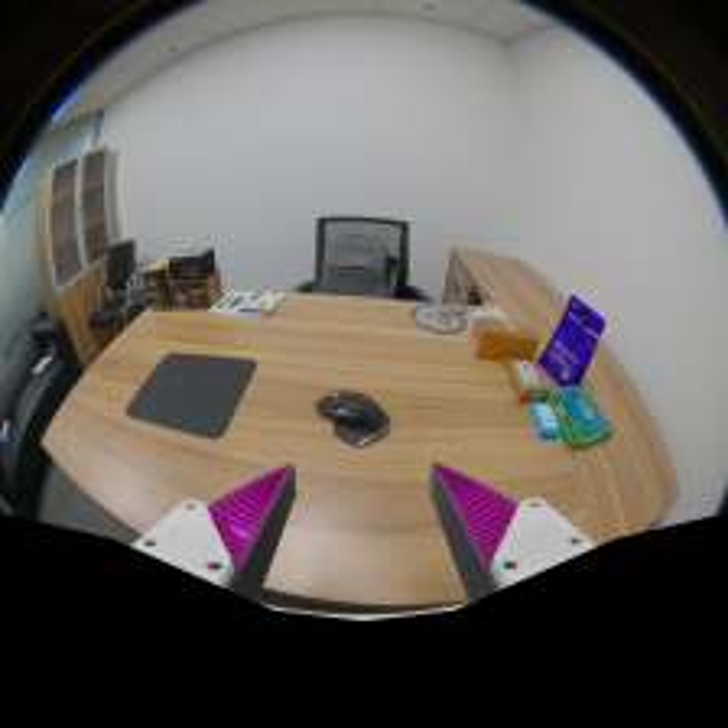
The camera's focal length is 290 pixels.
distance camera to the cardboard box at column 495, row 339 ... 58.3 cm
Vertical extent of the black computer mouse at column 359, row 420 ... 4.6 cm
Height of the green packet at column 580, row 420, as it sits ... 3.8 cm
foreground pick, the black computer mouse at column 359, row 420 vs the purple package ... the black computer mouse
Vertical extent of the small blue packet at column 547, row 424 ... 2.4 cm
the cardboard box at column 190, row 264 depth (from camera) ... 65.6 cm
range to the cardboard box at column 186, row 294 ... 70.2 cm
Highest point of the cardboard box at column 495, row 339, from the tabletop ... 8.0 cm
